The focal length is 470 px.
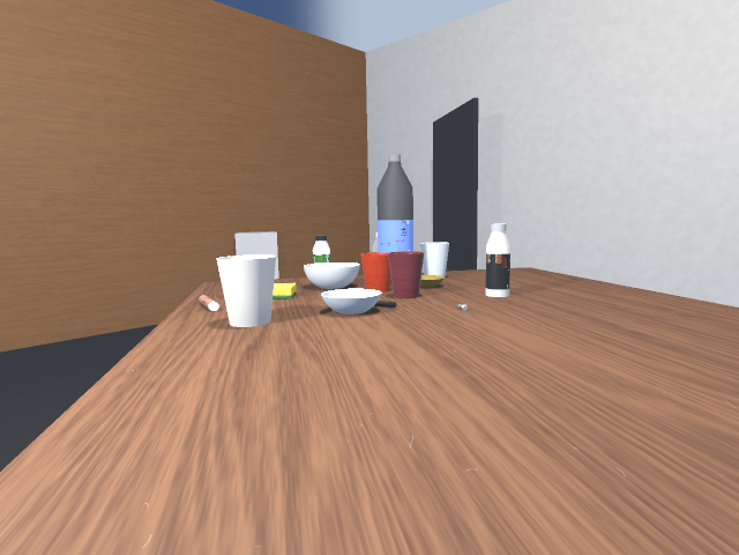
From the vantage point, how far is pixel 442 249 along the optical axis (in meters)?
1.20

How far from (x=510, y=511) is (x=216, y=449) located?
0.21 m

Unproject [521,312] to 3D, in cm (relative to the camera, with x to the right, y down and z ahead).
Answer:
(25.4, 5.9, 78.7)

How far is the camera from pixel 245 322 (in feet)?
2.37

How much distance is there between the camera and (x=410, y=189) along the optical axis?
44.24 inches

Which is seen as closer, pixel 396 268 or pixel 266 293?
pixel 266 293

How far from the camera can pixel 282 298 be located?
965 millimetres

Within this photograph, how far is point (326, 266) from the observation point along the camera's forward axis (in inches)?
46.27

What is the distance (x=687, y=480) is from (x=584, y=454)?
5.9 cm

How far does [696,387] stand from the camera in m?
0.44

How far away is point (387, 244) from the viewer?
1.13 metres

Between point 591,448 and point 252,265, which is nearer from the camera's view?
point 591,448

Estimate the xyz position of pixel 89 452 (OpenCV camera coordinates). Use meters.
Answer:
(-0.203, 0.127, 0.340)

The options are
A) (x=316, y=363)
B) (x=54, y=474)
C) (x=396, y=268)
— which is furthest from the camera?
(x=396, y=268)

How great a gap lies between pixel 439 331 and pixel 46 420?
1.91m

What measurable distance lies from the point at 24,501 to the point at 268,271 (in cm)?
46.7

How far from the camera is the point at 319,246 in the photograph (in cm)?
120.8
